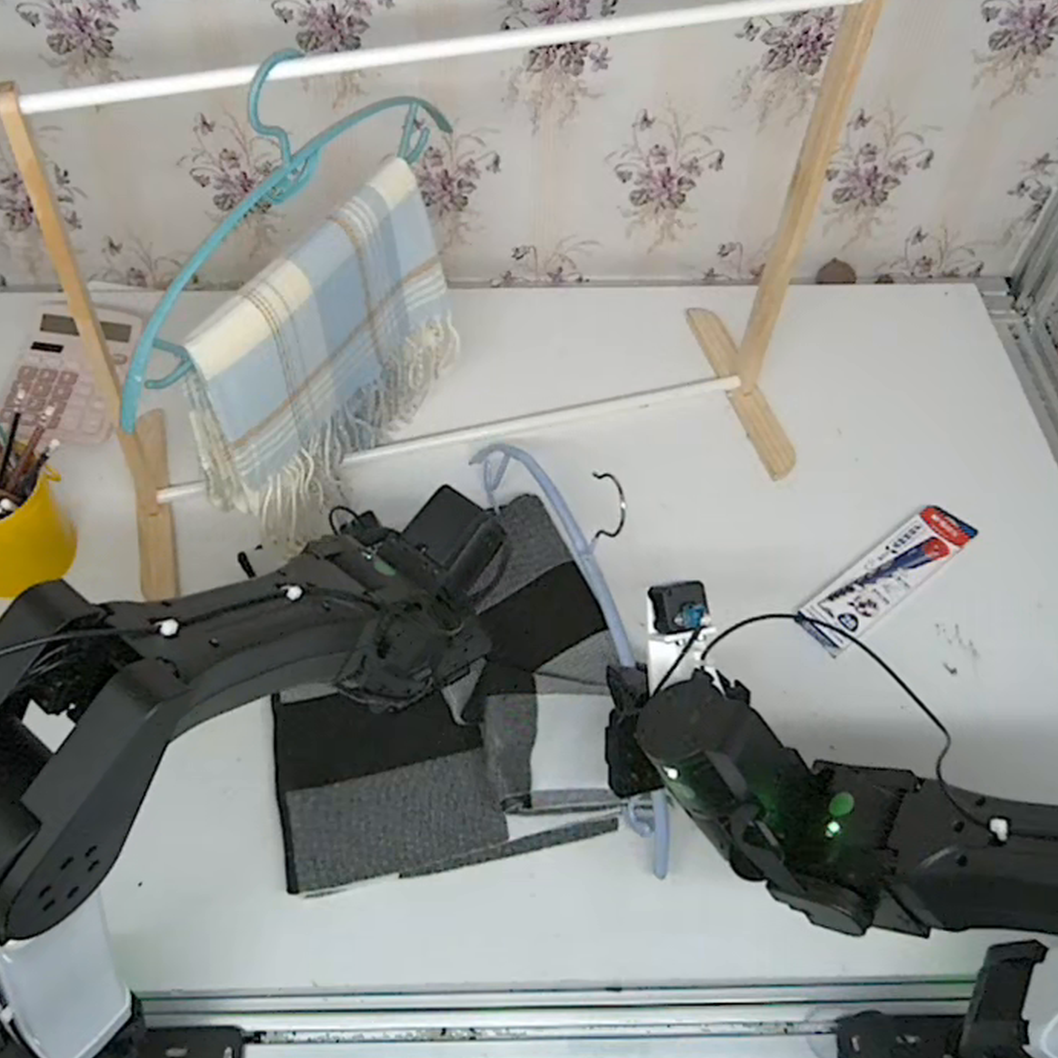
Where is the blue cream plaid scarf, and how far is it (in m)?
(334, 359), 0.915 m
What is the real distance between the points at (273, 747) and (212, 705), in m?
0.365
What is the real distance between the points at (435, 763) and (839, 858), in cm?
36.6
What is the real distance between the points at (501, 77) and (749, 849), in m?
0.740
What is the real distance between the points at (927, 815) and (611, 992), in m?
0.337
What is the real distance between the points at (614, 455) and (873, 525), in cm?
24.6
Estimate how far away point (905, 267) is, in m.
1.270
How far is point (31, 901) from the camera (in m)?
0.466
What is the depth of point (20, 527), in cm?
92.2
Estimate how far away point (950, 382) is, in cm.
115.9
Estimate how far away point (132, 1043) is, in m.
0.669
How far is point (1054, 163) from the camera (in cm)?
115.9
